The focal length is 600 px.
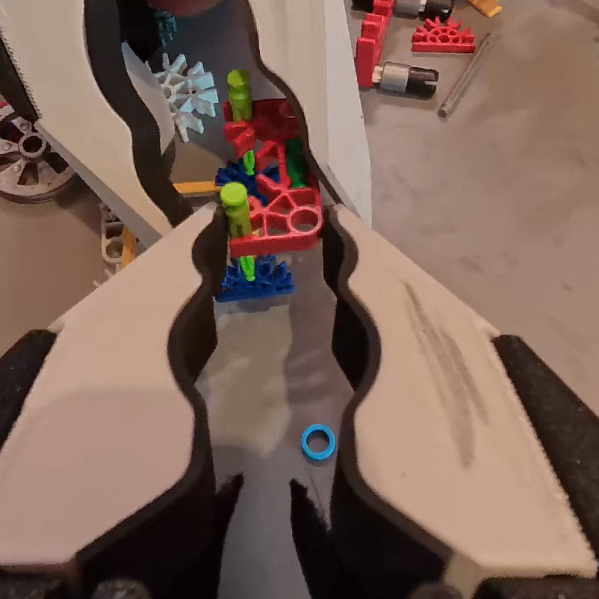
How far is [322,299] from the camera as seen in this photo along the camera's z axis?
186 mm

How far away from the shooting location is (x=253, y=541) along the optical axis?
0.529 ft

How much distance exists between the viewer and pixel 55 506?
6.9cm

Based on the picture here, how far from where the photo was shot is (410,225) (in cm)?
19.5

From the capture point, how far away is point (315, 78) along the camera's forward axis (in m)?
0.136

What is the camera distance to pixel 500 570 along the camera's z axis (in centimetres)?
6.5

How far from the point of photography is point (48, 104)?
14.6 centimetres

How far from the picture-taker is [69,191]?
20.3 cm
